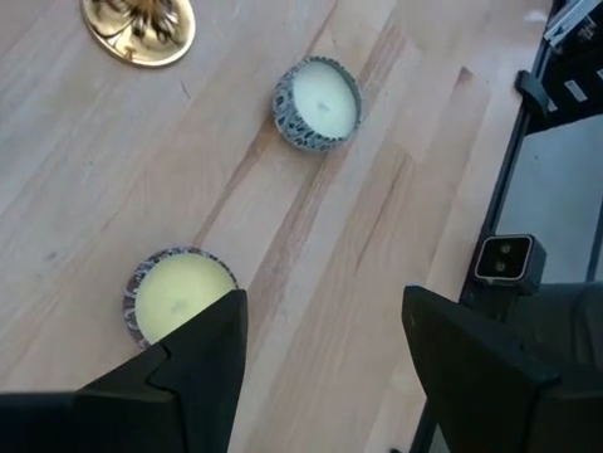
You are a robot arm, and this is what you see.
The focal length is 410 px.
The distance from the camera to pixel column 234, row 344 is 0.09 m.
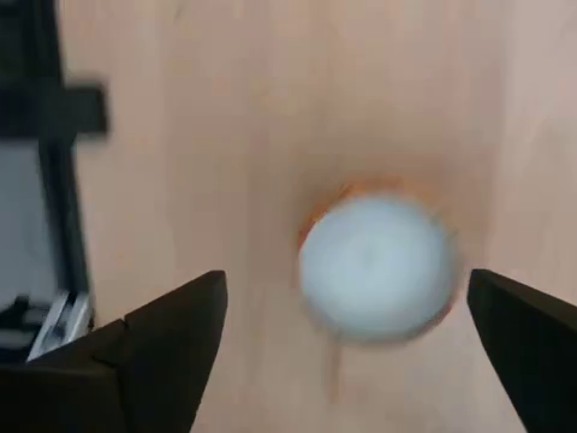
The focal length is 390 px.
The distance from the camera to pixel column 138, row 288 is 0.20 m.
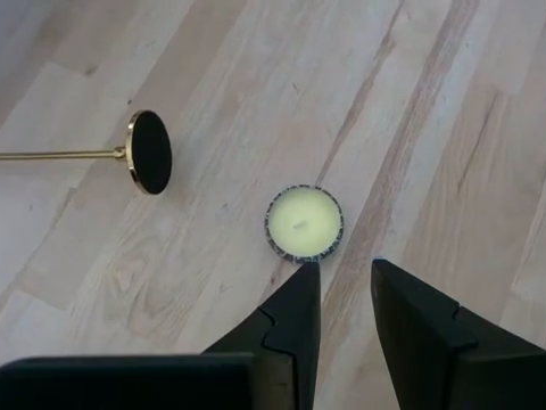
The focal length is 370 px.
The distance from the camera to the small candle @ column 305, row 222 is 0.29 m.
